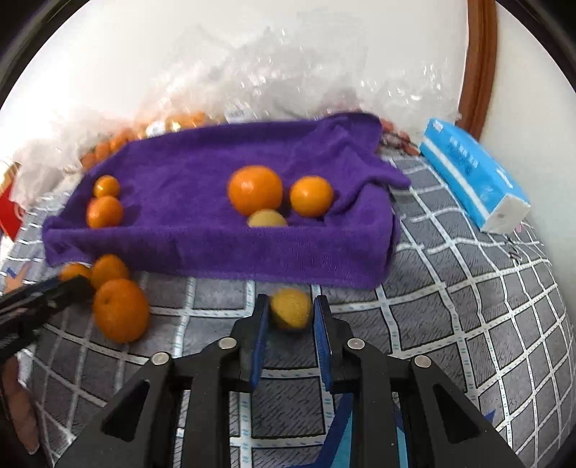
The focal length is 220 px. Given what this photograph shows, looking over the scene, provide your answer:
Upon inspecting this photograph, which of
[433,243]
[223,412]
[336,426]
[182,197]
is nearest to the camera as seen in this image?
[223,412]

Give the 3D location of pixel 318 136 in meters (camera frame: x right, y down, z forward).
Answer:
(0.031, -0.129, 0.238)

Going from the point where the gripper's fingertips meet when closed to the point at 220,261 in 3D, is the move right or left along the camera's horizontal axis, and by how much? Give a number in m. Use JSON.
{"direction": "left", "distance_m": 0.046}

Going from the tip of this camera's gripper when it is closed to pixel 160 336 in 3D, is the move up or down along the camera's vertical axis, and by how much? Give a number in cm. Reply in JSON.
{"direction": "down", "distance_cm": 2.0}

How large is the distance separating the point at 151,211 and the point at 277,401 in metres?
0.20

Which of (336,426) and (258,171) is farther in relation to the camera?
(258,171)

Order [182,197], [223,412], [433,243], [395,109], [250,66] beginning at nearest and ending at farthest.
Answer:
1. [223,412]
2. [433,243]
3. [182,197]
4. [250,66]
5. [395,109]

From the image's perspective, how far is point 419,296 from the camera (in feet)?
0.41

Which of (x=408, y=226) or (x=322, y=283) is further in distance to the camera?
(x=408, y=226)

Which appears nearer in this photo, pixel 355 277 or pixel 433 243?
pixel 355 277

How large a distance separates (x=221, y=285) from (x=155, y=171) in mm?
210

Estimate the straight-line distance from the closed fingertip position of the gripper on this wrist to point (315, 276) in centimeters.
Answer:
2.2

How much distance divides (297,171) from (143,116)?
36.1cm

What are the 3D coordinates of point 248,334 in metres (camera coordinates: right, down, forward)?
(-0.018, 0.036, 0.085)

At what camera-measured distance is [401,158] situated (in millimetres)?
247

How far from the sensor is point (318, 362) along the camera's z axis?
4.21 inches

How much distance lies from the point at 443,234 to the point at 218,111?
0.35 metres

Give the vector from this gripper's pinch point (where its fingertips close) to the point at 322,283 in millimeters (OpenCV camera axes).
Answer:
(18, -13, 7)

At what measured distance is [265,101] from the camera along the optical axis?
0.887 feet

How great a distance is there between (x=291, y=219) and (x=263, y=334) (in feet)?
0.34

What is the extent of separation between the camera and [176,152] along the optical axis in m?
0.26

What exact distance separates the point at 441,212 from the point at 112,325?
27.4 cm

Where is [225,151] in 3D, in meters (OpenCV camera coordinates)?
(-0.086, -0.122, 0.261)

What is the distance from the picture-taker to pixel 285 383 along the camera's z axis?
0.324 feet

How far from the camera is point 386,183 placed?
0.534 feet

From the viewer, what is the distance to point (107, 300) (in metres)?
0.10

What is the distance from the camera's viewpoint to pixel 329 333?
0.09 meters
